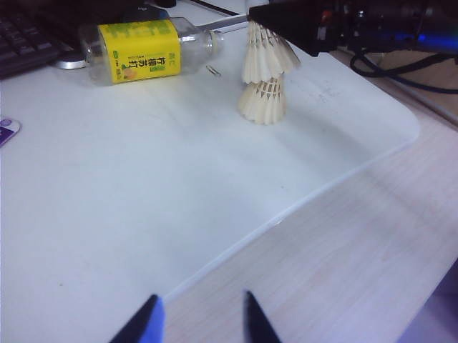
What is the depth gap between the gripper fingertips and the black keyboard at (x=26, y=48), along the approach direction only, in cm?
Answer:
About 32.2 centimetres
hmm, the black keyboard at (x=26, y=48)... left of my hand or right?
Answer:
Left
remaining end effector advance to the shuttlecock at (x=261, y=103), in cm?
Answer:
About 30.5 centimetres
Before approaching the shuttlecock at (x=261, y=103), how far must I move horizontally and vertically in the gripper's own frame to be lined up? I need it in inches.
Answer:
1.5 inches to the right; 1.3 inches down
